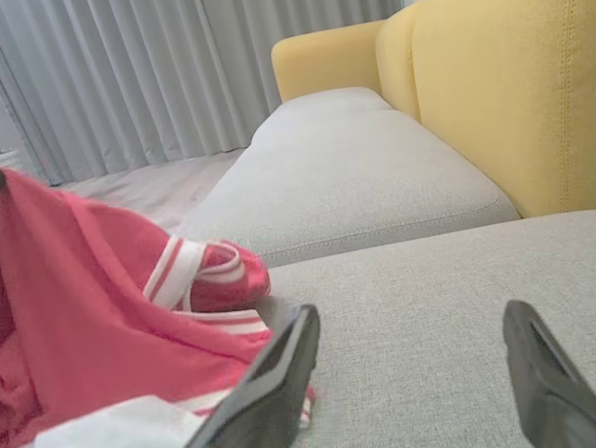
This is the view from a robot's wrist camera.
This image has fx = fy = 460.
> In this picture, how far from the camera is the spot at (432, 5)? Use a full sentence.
Seen from the camera, the spot at (432, 5) lies at a depth of 125 centimeters.
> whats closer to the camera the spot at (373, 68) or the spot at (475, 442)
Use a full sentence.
For the spot at (373, 68) versus the spot at (475, 442), closer to the camera is the spot at (475, 442).
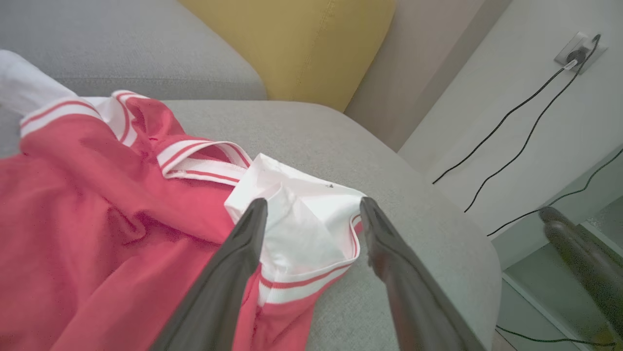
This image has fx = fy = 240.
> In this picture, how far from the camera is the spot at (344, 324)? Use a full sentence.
Seen from the camera, the spot at (344, 324) lies at a depth of 19 centimeters.
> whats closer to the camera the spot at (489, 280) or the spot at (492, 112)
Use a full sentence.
For the spot at (489, 280) versus the spot at (492, 112), closer to the camera is the spot at (489, 280).
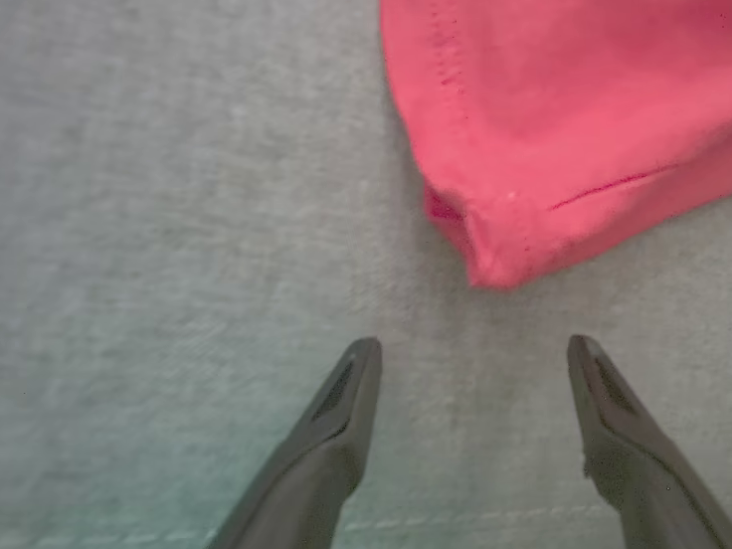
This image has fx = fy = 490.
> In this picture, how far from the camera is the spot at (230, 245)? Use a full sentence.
Seen from the camera, the spot at (230, 245) lies at a depth of 10 centimeters.
